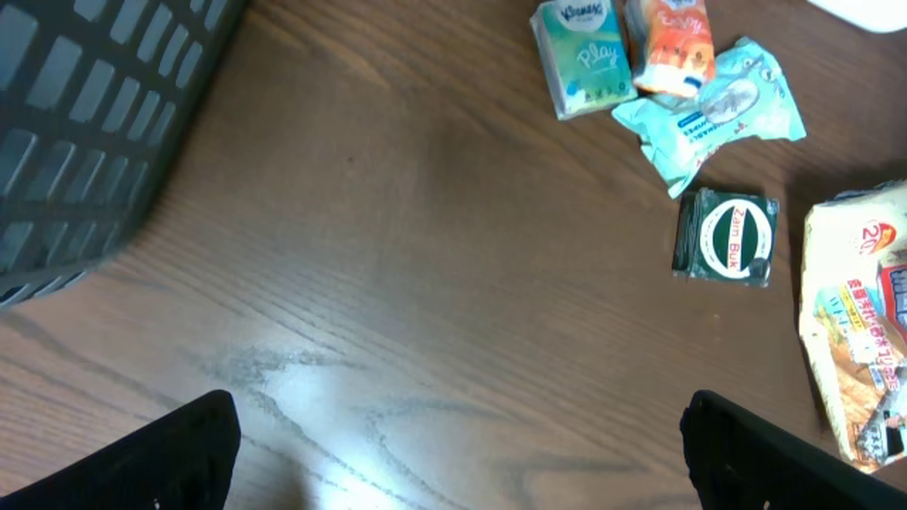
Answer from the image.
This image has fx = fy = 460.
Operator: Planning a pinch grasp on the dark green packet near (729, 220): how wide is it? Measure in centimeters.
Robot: About 6.5 cm.
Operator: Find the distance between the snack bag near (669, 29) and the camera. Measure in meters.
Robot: It's roughly 0.288 m from the lens.
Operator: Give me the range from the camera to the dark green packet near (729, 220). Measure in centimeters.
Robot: Somewhere near 32.2 cm.
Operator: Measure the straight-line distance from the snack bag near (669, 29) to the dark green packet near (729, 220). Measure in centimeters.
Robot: It comes to 13.6 cm.
